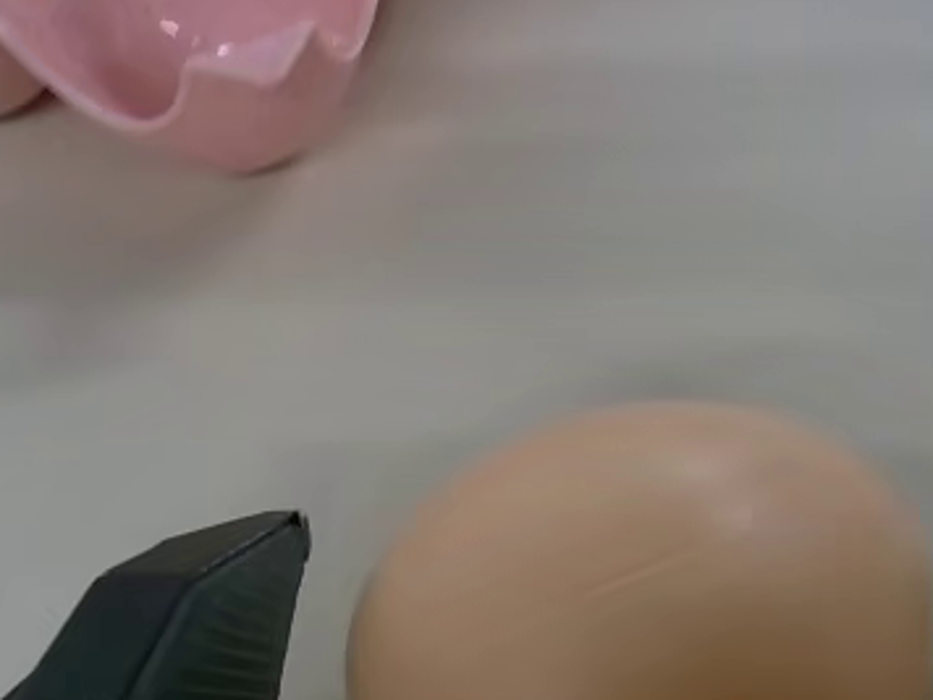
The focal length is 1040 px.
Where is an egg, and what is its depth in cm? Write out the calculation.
Location: (640, 651)
Edges: (349, 658), (931, 658)
Size in the image = 931 - 349 = 582 px
Actual size ≈ 5.0 cm
Depth = focal length * actual size / size in the image = 1040 * 5.0 / 582 = 8.9 cm
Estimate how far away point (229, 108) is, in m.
0.134
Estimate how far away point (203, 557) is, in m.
0.080
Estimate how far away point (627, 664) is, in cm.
8.2
